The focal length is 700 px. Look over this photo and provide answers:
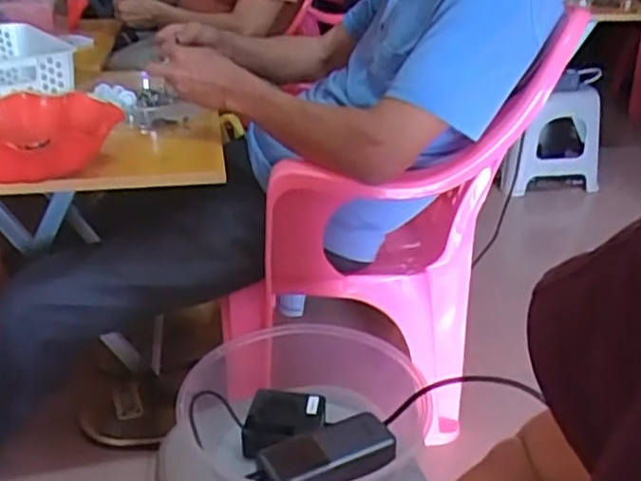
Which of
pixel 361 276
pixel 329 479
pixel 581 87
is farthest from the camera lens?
pixel 581 87

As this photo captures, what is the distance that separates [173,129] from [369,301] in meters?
0.406

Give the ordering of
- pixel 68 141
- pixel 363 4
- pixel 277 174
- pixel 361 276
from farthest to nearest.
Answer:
pixel 363 4, pixel 361 276, pixel 277 174, pixel 68 141

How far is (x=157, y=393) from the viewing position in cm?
119.9

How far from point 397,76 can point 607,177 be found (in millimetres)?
1536

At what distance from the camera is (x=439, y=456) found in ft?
3.803

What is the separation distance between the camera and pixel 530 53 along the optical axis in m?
0.907

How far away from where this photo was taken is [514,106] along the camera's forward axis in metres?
0.905

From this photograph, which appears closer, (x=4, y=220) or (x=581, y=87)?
(x=4, y=220)

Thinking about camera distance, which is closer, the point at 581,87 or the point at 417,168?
the point at 417,168

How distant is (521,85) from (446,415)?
1.902 feet

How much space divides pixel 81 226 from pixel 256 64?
52.3cm

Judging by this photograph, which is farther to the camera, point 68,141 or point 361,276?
point 361,276

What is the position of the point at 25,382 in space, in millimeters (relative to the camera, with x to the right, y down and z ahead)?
(-444, 213, 1036)

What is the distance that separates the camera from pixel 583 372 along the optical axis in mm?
270

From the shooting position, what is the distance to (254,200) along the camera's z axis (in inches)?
38.14

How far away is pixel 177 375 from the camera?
50.90 inches

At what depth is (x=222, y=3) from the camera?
1646mm

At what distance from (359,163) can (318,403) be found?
34.4 centimetres

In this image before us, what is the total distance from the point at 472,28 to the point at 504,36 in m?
0.044

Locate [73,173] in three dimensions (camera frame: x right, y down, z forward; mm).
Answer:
(-307, -83, 859)

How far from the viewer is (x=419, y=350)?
1137mm

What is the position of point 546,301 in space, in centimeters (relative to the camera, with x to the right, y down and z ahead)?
(10.0, 2.7, 30.9)
